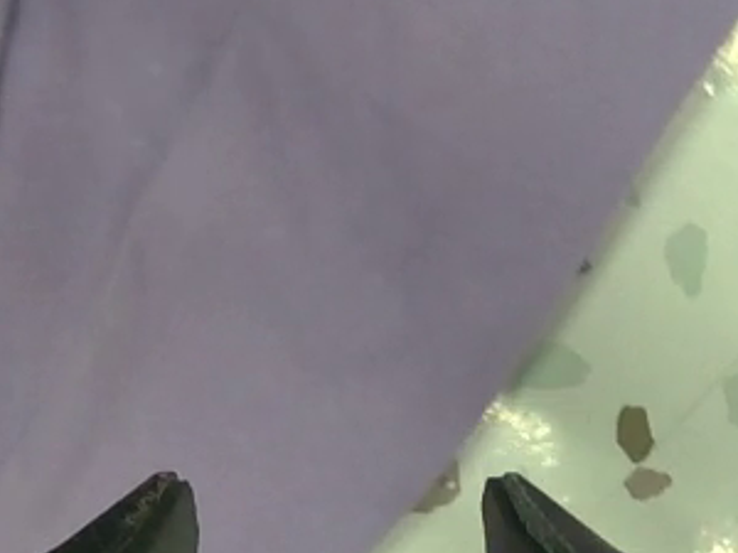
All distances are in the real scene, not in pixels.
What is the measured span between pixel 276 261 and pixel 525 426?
74mm

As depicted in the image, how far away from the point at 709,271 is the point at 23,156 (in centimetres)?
17.6

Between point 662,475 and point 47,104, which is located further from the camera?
point 47,104

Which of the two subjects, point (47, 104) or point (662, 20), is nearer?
point (662, 20)

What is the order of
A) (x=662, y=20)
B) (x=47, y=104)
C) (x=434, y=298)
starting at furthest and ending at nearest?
(x=47, y=104), (x=434, y=298), (x=662, y=20)

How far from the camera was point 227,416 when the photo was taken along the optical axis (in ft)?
0.83

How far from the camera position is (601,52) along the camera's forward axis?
0.718 ft

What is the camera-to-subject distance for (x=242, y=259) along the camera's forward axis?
247 millimetres

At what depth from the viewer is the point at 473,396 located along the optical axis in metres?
0.24

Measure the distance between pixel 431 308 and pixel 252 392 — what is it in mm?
53

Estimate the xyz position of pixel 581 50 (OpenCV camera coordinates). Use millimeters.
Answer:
(47, -49, 220)

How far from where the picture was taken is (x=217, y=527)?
257 mm

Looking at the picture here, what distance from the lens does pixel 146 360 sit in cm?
25.7

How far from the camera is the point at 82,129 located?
0.835 feet

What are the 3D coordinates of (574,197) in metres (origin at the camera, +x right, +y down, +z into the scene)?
(0.046, -0.017, 0.223)

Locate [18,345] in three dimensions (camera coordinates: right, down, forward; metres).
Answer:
(-0.098, 0.019, 0.268)

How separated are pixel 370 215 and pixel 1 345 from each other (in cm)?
11.4

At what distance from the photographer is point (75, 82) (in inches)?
9.97

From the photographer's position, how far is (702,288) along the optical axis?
0.22m

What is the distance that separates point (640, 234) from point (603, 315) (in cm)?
2.0

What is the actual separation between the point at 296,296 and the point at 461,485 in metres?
0.06

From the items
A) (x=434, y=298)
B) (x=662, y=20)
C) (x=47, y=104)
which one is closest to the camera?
(x=662, y=20)

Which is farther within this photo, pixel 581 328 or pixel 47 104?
pixel 47 104
